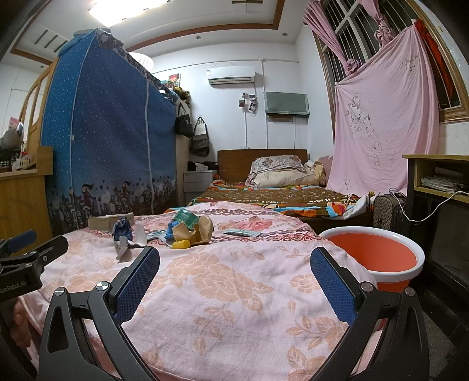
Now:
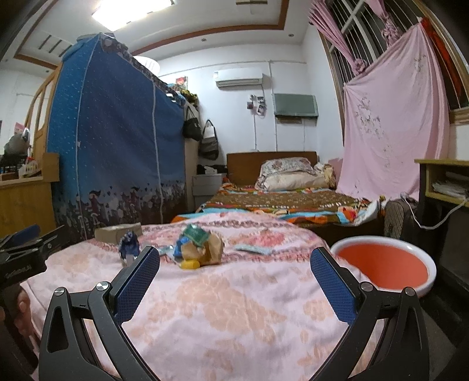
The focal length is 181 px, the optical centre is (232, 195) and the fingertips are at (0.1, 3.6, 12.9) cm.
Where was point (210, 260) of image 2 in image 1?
[200, 240]
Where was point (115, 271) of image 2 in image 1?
[109, 254]
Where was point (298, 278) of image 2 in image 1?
[285, 256]
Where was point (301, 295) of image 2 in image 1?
[288, 270]
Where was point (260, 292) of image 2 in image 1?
[247, 267]
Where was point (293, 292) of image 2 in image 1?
[280, 267]
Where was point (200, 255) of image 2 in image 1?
[191, 234]
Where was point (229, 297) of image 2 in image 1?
[218, 270]
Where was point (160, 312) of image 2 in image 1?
[152, 284]
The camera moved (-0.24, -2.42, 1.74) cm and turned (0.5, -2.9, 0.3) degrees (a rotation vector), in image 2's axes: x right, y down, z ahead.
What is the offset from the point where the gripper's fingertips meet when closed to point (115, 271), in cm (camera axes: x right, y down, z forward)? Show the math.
Match in image 1: (109, 254)
Lens distortion: too large to triangulate
Depth ≈ 24.2 cm
Right of the camera ≈ -20.0 cm
Down from the camera ≈ 12.9 cm
From the fingertips = (right, down, depth) − fingertips = (-20.0, 12.9, 24.2) − (0.1, 3.6, 12.9) = (-20.1, 9.3, 11.3) cm
Is that point where the fingertips would close? no
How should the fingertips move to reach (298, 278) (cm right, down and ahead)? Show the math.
Match in image 1: (285, 256)
Lens distortion: too large to triangulate
Depth ≈ 20.3 cm
Right of the camera ≈ 8.5 cm
Down from the camera ≈ 10.6 cm
From the fingertips = (right, down, depth) − fingertips = (8.5, 10.6, 20.3) − (0.1, 3.6, 12.9) = (8.4, 7.0, 7.4) cm
Is that point where the fingertips would close? no
